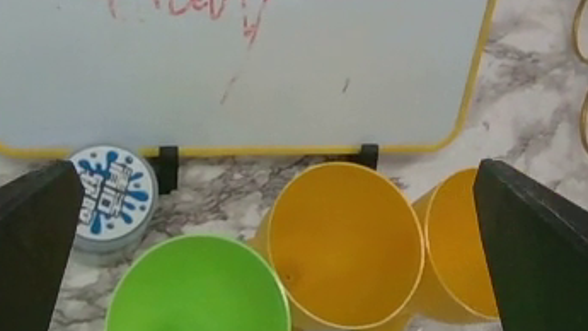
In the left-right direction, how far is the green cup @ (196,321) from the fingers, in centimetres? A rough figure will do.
left by 6 cm
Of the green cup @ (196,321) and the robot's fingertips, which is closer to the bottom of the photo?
the green cup @ (196,321)
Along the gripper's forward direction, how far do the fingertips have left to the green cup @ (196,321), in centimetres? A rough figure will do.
6 cm
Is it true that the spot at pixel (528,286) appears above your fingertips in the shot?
no
